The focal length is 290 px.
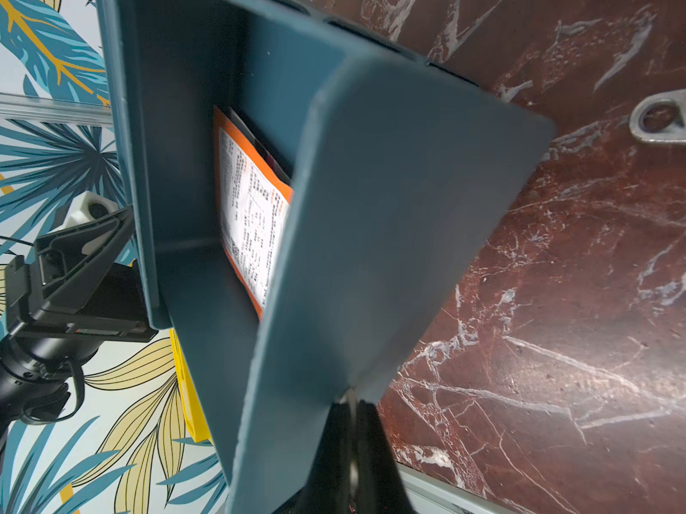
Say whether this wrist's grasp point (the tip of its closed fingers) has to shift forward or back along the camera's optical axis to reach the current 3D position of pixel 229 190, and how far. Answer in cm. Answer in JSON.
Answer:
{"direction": "forward", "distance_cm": 10.8}

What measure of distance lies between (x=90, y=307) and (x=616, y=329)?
0.376m

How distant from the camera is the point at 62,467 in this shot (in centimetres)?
54.1

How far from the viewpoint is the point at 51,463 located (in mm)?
535

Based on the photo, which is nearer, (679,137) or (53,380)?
(679,137)

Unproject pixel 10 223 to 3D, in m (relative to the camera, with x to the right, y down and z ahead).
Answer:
(-0.642, -0.060, 0.576)

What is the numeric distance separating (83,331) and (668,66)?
1.358 feet

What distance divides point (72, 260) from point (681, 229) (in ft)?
1.331

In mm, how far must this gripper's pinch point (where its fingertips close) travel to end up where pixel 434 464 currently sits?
290

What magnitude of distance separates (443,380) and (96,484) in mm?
683

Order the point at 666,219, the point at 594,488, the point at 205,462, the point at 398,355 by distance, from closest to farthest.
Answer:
the point at 398,355
the point at 666,219
the point at 594,488
the point at 205,462

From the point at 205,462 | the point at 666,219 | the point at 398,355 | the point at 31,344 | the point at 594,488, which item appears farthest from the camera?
the point at 205,462

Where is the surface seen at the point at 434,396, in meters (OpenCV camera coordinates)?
(0.097, 0.136, 0.303)

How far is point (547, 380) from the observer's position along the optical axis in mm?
213

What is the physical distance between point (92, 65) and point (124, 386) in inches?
23.98

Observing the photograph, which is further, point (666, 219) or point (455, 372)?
point (455, 372)

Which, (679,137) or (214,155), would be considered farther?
(214,155)

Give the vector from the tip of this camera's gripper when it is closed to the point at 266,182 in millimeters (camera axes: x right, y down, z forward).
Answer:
(-46, -89, 68)

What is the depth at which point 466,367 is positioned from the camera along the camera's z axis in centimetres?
26.8

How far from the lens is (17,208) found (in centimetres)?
58.7

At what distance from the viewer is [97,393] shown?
23.09 inches

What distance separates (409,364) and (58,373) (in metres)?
0.323

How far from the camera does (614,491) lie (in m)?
0.190

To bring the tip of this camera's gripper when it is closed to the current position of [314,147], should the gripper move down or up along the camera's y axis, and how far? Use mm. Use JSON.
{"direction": "up", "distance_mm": 64}

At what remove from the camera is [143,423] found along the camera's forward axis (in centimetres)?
61.3

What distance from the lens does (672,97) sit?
5.52 inches

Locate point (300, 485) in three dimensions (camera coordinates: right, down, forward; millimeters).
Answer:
(-19, 100, 138)
